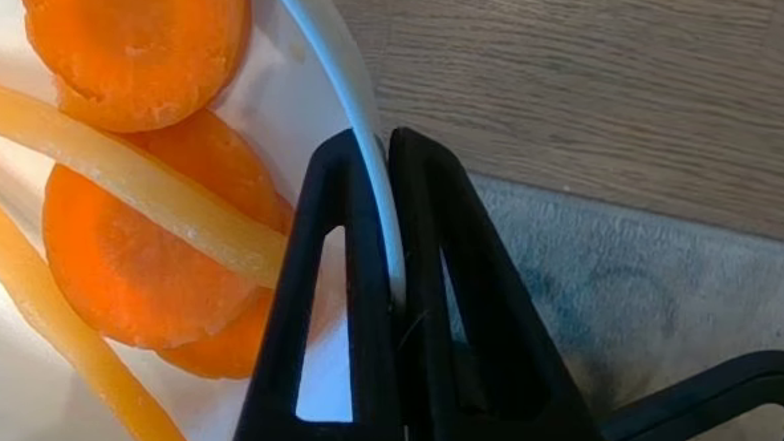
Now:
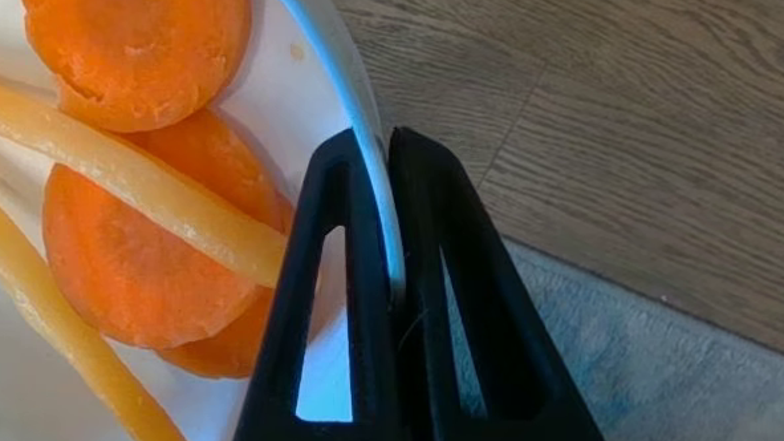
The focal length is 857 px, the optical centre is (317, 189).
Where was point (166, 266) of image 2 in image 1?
moved
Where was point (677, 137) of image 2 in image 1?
[525, 31]
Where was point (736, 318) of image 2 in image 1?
[638, 193]
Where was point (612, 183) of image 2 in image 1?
[484, 87]
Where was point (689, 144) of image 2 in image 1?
[537, 35]
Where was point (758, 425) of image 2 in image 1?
[700, 304]
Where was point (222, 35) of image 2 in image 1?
moved
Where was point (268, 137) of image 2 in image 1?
moved
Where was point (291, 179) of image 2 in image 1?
moved
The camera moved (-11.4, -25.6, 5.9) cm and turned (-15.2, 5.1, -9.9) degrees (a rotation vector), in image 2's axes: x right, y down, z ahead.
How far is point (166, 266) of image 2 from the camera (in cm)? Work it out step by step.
Match in image 1: it moved, so can't triangulate
Depth by eye ~ 13.9 cm
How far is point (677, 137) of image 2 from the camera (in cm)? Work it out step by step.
Match in image 1: (525, 31)
Lens distortion: small
Corrected for the turn = (525, 31) rotated by (15.2, -5.1, 9.9) degrees = (505, -180)
Parallax in y = -180 - 137 = -317 px
Pixels from centre = -180 - 189 = -369 px
Depth = (focal length * move down - pixels from centre * move ahead) / parallax = (857 * (-25.6) - (-369) * 5.9) / (-317) = (-21939.2 - (-2177.1)) / (-317) = -19762.1 / (-317) = 62.3 cm
